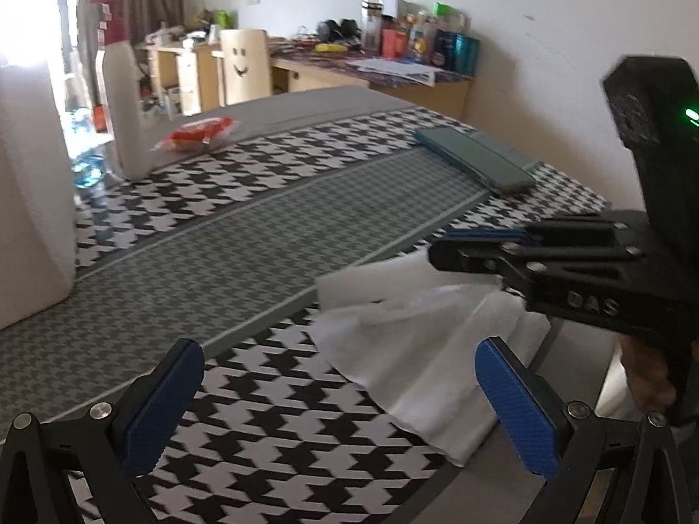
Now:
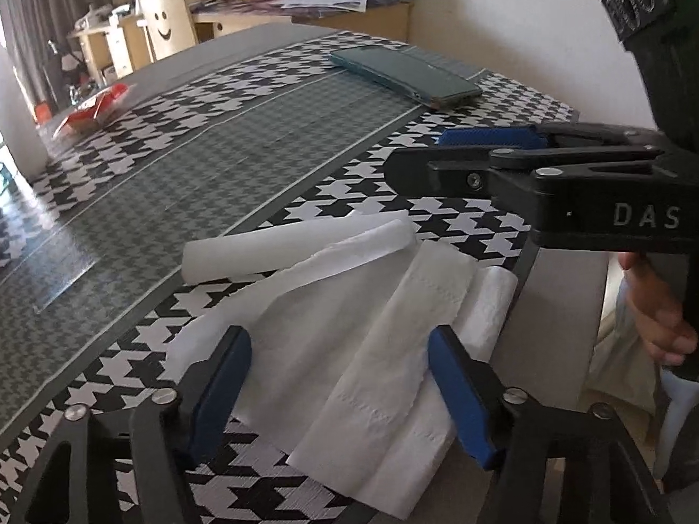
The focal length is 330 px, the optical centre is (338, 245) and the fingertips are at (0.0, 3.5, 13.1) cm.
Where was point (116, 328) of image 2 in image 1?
[251, 326]
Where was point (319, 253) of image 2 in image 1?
[414, 294]
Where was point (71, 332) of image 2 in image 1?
[201, 323]
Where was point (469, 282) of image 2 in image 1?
[516, 321]
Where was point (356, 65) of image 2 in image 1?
[436, 146]
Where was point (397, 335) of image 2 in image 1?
[466, 349]
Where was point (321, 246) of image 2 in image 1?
[418, 289]
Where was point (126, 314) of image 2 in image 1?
[262, 317]
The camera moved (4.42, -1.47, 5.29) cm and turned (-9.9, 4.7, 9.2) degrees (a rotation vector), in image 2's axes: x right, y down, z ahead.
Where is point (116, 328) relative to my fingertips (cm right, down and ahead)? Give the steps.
In image 1: (251, 326)
Lens distortion: too large to triangulate
Estimated depth ≈ 12.1 cm
Right of the camera ≈ -10.1 cm
Down from the camera ≈ 3.8 cm
Offset = (right, down, depth) - fingertips = (-10.1, 3.8, 12.1) - (0.0, 3.5, 13.1) = (-10.1, 0.3, -1.0) cm
Would closing now pinch that exact spot? no
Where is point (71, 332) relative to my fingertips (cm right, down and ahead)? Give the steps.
In image 1: (201, 323)
Lens distortion: too large to triangulate
Estimated depth ≈ 11.7 cm
Right of the camera ≈ -13.0 cm
Down from the camera ≈ 4.2 cm
Offset = (right, down, depth) - fingertips = (-13.0, 4.2, 11.7) - (0.0, 3.5, 13.1) = (-13.0, 0.7, -1.4) cm
Would closing now pinch that exact spot? no
